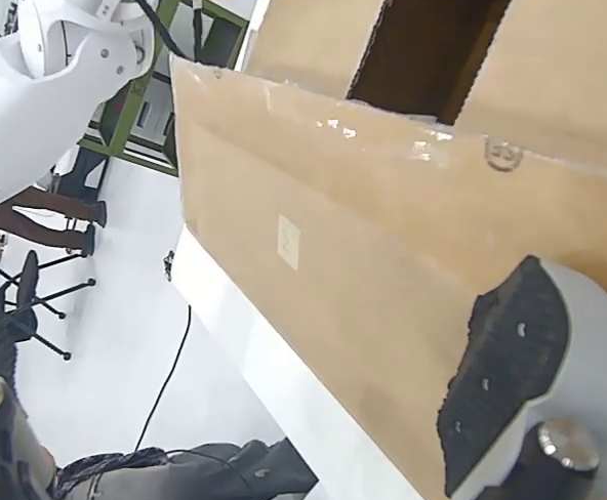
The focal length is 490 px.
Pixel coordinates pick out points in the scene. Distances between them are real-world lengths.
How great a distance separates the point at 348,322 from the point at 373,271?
3.0 cm

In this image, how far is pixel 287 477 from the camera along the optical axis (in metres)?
1.024

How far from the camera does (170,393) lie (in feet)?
6.012

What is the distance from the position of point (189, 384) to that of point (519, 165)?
1769 millimetres

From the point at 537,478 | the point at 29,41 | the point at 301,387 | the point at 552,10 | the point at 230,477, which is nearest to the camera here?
the point at 537,478

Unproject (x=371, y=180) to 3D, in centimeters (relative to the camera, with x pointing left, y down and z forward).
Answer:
(-2.0, -2.1, 15.4)

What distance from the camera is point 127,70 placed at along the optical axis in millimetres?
384

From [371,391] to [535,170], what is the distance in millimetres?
106

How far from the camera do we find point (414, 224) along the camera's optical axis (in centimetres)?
14.4

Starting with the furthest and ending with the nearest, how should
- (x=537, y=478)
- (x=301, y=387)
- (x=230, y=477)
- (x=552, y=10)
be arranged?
1. (x=230, y=477)
2. (x=301, y=387)
3. (x=552, y=10)
4. (x=537, y=478)

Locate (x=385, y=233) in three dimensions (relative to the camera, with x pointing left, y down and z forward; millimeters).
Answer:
(-24, -5, 155)

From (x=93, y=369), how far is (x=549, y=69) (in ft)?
9.157

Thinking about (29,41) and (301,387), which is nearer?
(29,41)

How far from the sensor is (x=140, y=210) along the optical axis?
8.216 ft

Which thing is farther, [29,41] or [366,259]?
[29,41]

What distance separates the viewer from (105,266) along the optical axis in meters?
2.741

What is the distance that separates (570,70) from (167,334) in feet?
6.429

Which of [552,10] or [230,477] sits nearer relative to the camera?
[552,10]

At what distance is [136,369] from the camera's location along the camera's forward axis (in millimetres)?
2116

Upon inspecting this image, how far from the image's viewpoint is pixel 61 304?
3.212 metres

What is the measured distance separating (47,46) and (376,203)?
31.9cm

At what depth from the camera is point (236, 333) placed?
57.6 cm

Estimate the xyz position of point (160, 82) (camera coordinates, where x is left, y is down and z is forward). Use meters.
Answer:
(0.592, -0.682, 1.929)
